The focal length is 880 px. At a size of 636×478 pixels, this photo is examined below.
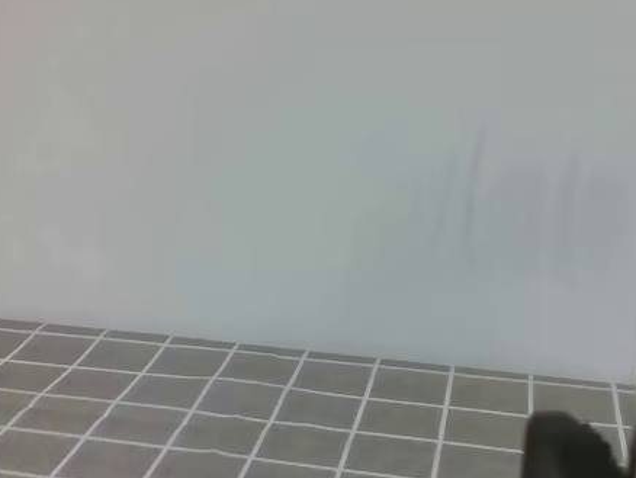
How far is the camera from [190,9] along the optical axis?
1.767 ft

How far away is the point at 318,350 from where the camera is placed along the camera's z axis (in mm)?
597

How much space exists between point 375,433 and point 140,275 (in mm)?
211

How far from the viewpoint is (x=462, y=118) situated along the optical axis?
52.3 centimetres

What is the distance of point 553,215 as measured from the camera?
530mm

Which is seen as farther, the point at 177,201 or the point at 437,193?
the point at 177,201

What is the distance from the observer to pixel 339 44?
52.5 centimetres

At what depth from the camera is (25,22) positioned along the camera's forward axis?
22.29 inches

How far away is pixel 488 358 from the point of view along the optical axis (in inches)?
22.45

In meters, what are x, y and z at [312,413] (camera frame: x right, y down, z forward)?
(-0.003, 0.103, 0.517)

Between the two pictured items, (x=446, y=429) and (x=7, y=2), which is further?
(x=7, y=2)

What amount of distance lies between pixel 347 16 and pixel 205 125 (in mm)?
113

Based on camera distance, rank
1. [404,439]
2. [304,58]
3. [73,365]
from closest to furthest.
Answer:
1. [404,439]
2. [304,58]
3. [73,365]

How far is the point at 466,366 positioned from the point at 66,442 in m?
0.257

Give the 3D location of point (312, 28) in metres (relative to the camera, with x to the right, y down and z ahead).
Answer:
(-0.003, -0.122, 0.526)

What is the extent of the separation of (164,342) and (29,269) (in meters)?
0.113

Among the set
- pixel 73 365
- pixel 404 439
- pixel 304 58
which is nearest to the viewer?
pixel 404 439

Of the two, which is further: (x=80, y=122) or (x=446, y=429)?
(x=80, y=122)

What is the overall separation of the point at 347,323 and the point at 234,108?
0.158 m

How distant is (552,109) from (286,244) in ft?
0.601

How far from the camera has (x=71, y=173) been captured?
23.45 inches

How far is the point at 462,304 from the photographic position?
1.845 feet

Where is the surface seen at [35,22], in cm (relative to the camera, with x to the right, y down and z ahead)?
(-17.7, -13.5, 56.5)
